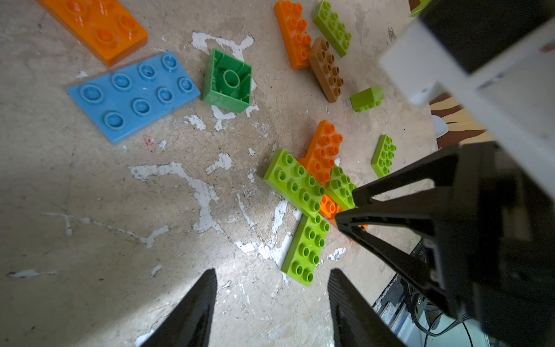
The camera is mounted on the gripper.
Query: If a robot wrongly reported which side of the green square near column 228, row 80 the blue brick near column 124, row 100 is on, what did it report, right or left?
Result: right
Query: Someone sees this photo directly on a screen. Which half, left or right, should they look at to find the long orange brick near column 99, row 22?
Result: left
Query: If you scatter-plot the objects' pixel coordinates on matplotlib's default y-up axes without inverting them, which of the blue brick near column 124, row 100 or the long orange brick near column 99, row 22 is plotted higher?
Result: the blue brick
Query: To crop this photo so the blue brick near column 124, row 100 stays in but the green square near column 228, row 80 is cut off, which side should I trim from, right or left?
Result: right
